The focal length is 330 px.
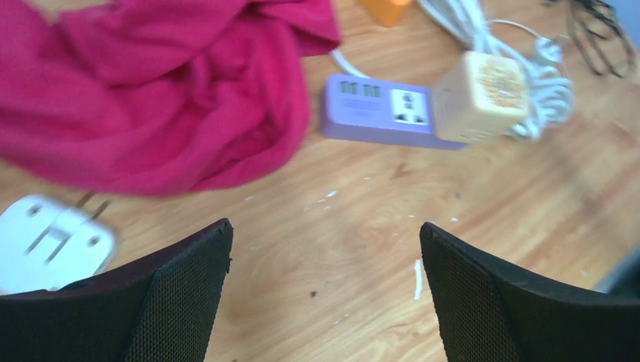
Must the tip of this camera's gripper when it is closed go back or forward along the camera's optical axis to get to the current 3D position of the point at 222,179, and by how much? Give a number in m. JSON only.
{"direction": "forward", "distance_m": 0.097}

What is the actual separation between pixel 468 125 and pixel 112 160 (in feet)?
0.85

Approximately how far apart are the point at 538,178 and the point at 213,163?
346 mm

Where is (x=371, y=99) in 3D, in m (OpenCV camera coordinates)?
(0.041, -0.076, 0.289)

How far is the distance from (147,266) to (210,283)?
3.6cm

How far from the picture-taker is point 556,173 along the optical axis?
37.6 centimetres

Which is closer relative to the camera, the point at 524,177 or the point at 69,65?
the point at 69,65

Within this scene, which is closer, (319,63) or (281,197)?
(281,197)

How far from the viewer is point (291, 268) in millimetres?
257

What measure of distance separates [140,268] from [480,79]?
25.9 cm

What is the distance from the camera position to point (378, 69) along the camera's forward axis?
340mm

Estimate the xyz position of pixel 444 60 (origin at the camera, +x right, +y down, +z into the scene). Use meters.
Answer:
(0.137, -0.143, 0.374)

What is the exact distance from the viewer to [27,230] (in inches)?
8.09

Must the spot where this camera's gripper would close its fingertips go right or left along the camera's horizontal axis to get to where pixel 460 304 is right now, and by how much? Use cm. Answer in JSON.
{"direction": "right", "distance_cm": 4.3}

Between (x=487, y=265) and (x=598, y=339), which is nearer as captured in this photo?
(x=598, y=339)

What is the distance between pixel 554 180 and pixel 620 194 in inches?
4.17

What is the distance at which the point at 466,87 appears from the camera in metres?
0.25

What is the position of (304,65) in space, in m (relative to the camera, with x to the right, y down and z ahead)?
(-0.021, -0.115, 0.315)

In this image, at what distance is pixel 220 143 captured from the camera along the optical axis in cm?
22.2

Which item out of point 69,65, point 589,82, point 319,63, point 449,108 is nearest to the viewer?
point 69,65

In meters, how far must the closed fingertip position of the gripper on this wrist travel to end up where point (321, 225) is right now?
0.13

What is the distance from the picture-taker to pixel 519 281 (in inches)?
3.06

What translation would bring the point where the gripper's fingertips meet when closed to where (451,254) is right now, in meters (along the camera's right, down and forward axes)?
(0.043, 0.005, -0.041)

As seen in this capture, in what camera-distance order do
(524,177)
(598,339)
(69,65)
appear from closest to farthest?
(598,339) < (69,65) < (524,177)

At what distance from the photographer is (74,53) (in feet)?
0.75

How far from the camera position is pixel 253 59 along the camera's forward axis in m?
0.25

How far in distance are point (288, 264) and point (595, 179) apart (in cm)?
39.0
